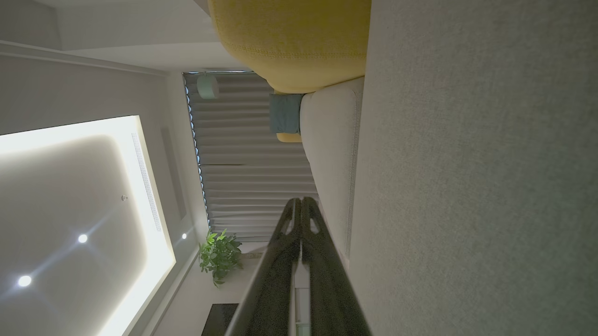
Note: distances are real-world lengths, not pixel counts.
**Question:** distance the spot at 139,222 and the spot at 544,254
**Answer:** 373 centimeters

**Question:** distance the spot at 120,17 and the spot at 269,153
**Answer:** 254 centimeters

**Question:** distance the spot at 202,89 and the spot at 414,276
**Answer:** 335 centimeters

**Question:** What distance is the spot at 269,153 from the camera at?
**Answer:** 389 centimeters

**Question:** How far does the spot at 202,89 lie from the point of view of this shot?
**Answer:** 296 centimeters

